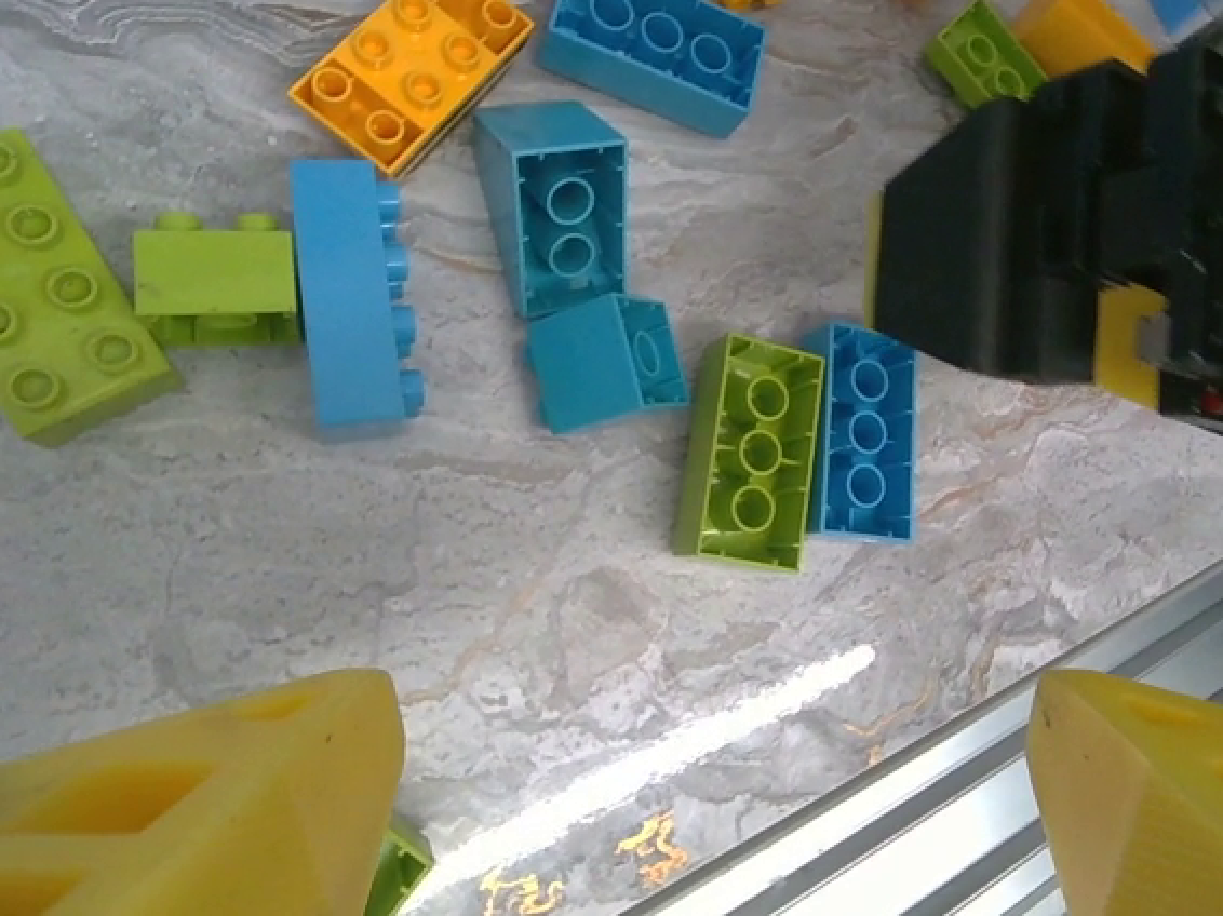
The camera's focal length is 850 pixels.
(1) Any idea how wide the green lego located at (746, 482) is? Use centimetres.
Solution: roughly 3.5 centimetres
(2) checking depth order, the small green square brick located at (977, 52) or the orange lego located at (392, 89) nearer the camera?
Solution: the orange lego
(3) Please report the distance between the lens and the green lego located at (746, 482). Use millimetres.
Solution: roughly 238 millimetres
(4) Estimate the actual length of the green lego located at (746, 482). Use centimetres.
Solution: roughly 6.3 centimetres
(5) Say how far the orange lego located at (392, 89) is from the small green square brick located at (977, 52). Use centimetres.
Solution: roughly 21.6 centimetres
